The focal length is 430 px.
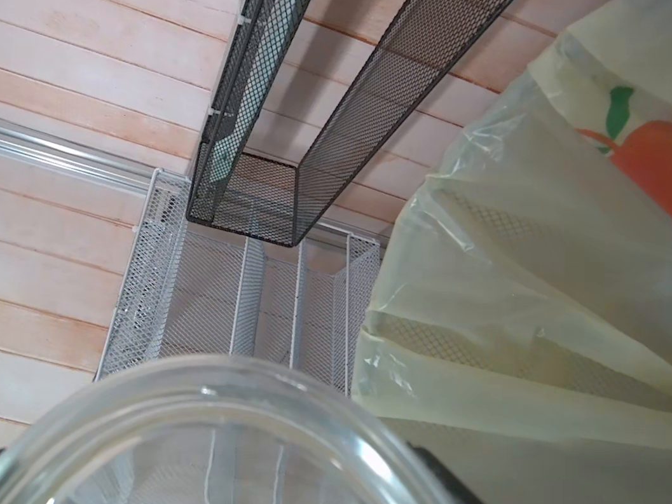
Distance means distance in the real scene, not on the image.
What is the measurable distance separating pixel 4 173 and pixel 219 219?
13.71 inches

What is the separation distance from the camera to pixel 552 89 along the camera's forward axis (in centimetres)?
21.7

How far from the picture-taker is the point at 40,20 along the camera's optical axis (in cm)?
40.3

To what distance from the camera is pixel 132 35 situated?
43.0 centimetres

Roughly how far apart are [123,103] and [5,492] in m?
0.531

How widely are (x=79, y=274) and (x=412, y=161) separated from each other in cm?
46.5

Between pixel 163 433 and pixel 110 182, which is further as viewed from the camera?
pixel 110 182

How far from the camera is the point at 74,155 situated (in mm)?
545

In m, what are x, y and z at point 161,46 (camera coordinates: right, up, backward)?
(-0.196, 0.219, -0.443)

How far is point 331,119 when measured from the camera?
0.487 metres

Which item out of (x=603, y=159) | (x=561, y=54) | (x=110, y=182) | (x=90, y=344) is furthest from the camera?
(x=110, y=182)

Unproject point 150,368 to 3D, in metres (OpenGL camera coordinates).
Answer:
(-0.041, -0.025, -0.089)

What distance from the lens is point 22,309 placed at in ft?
1.510

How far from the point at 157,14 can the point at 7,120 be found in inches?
11.81

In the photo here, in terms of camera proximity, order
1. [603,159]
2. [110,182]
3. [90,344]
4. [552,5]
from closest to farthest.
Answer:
[603,159] < [552,5] < [90,344] < [110,182]

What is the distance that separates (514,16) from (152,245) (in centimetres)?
42.9

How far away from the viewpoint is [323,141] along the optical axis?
0.492 m

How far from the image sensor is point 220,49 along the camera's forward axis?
0.453 m

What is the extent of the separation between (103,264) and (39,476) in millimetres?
523

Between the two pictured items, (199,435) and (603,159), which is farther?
(603,159)

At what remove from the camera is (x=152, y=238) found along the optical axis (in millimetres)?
476

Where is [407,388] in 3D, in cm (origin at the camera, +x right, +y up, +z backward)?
(3.4, -6.7, -25.1)

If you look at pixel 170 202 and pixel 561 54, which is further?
pixel 170 202
